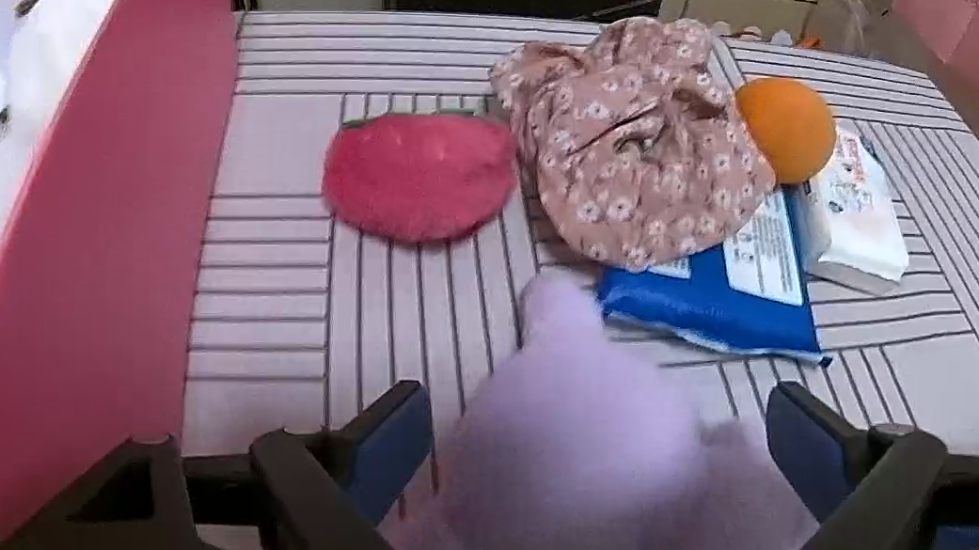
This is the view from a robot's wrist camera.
The width across the plush strawberry works out to 41 mm.
Measured in 3D, the distance from the plush strawberry at 403,177 to the blue wipes pack at 737,296 is 117 mm.
In real life, the plush strawberry is about 64 mm long.
From where the picture was taken, the plush strawberry is about 213 mm away.
